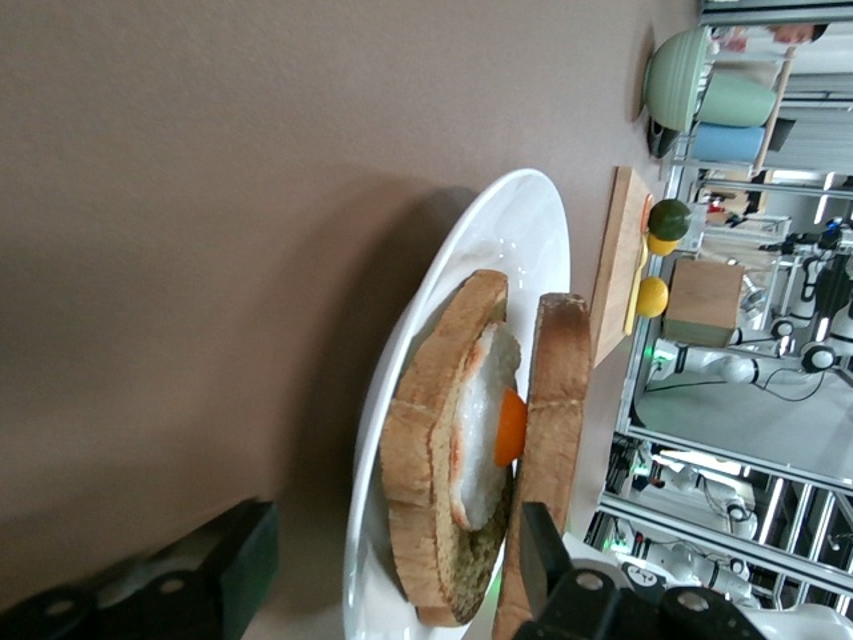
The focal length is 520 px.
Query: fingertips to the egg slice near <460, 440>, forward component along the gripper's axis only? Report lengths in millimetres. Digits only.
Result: 27
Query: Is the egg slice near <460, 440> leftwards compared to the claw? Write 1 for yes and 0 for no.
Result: 0
